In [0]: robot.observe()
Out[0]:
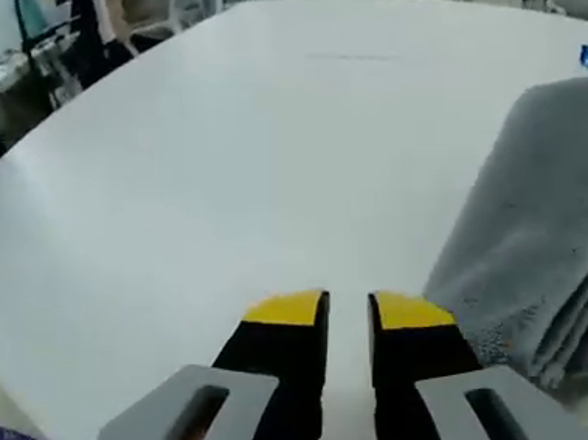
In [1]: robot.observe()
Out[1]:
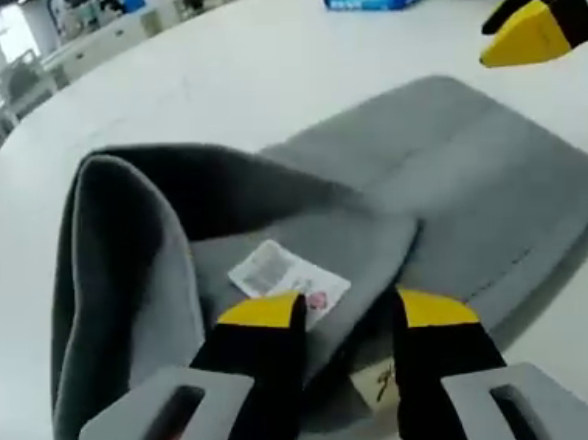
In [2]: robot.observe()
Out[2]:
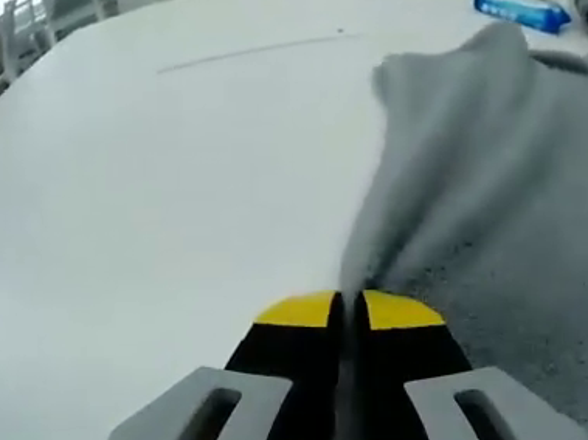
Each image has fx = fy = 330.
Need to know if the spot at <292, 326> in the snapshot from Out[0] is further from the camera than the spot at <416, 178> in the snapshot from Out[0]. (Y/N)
N.
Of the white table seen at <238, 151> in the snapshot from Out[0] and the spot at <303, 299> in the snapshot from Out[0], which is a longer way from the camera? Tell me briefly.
The white table seen at <238, 151> in the snapshot from Out[0].
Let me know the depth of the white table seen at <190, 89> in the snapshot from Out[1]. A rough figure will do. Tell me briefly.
The white table seen at <190, 89> in the snapshot from Out[1] sits about 41cm away.
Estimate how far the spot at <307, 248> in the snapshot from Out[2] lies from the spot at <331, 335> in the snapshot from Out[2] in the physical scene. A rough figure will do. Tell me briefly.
It comes to 7cm.
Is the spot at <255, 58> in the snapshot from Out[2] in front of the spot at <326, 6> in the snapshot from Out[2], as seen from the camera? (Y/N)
Y.
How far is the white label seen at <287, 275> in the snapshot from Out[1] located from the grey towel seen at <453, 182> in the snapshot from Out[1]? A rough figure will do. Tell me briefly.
Roughly 10cm.
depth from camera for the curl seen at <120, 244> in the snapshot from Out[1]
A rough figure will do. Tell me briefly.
I'd estimate 15cm.
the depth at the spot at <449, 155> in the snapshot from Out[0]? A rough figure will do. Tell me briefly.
27cm.
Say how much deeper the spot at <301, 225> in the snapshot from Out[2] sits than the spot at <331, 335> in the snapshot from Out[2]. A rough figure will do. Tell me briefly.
Depth difference is 8cm.
